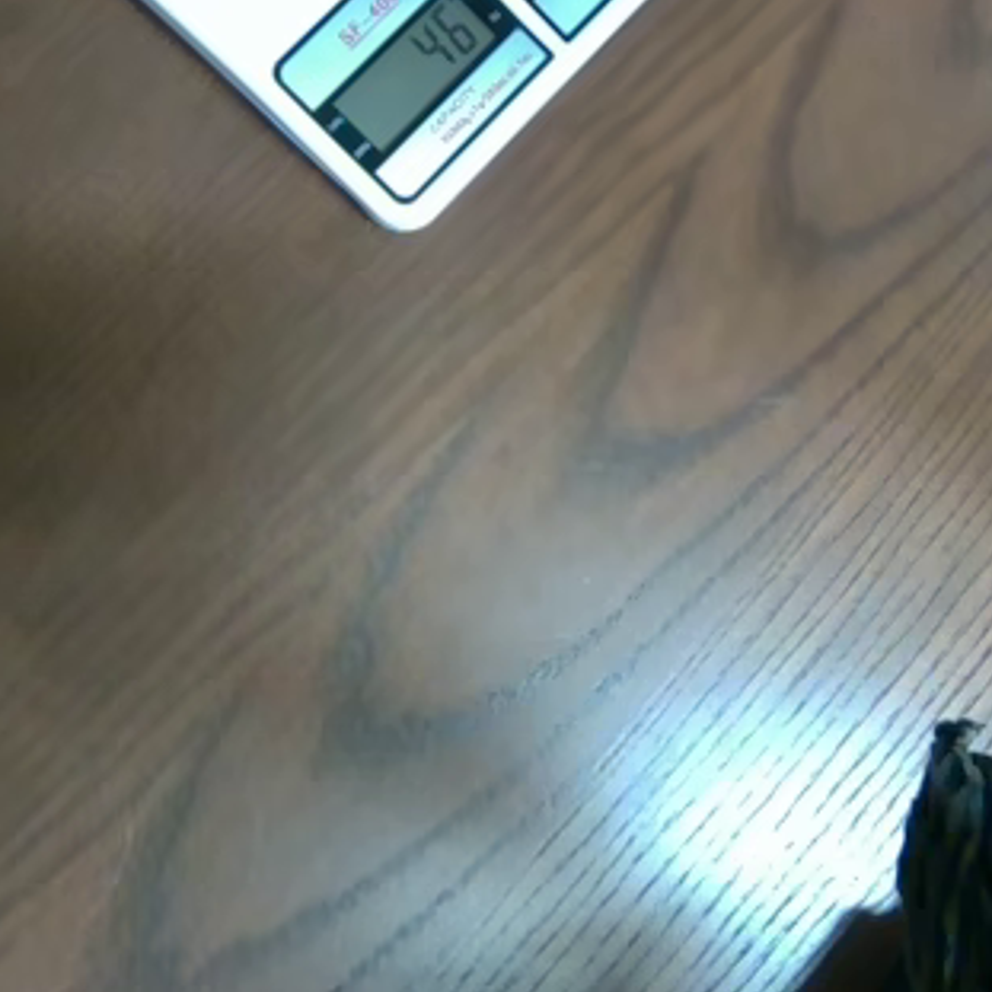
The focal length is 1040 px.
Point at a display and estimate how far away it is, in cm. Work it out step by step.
Position in the image: (441, 43)
Edge pixels: (358, 128), (473, 13)
Apparent span = √((473 − 358)² + (128 − 13)²) = 163 px
Actual span ≈ 5.0 cm
Depth = focal length × actual span / apparent span = 1040 × 5.0 / 163 = 31.9 cm
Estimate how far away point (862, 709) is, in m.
0.320
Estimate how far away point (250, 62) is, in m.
0.298
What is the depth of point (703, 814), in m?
0.310
